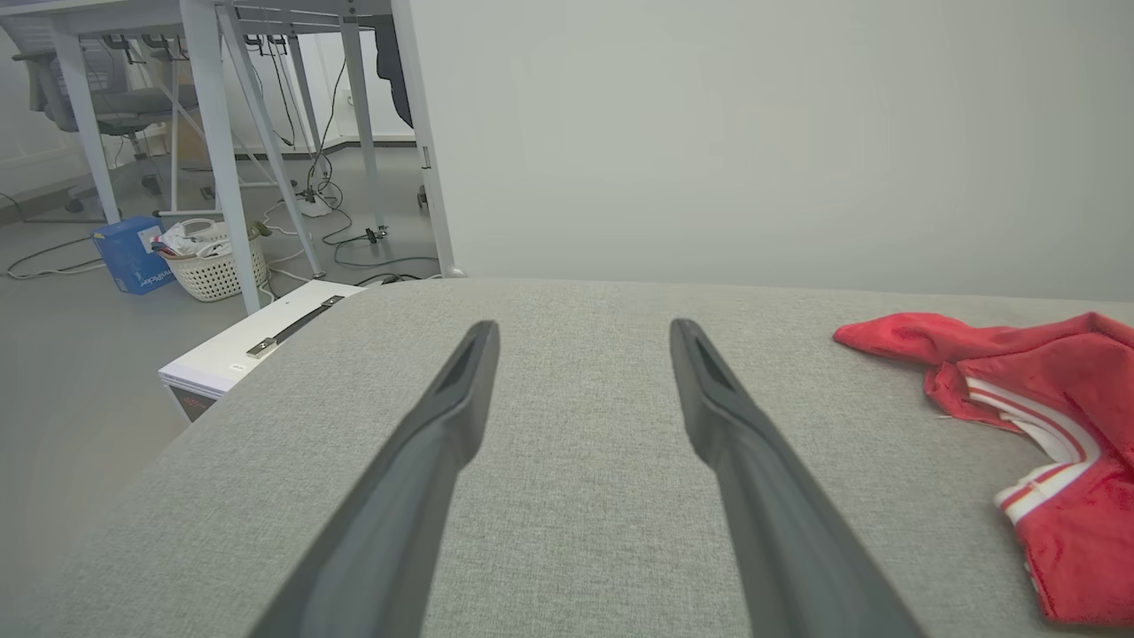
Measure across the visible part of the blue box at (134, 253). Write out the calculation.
True size ≈ 21.0 cm
Opposite edges: (123, 221), (147, 291)
Apparent size = √((147 − 123)² + (291 − 221)²) = 74 px
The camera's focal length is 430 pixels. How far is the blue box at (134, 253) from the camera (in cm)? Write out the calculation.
Depth = focal length × true size ÷ apparent size = 430 × 21.0 ÷ 74 = 122.0 cm
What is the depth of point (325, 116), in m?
2.582
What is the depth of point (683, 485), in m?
0.248
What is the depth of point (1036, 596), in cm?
18.8
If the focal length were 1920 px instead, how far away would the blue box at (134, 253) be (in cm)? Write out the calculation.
Depth = focal length × true size ÷ apparent size = 1920 × 21.0 ÷ 74 = 544.9 cm
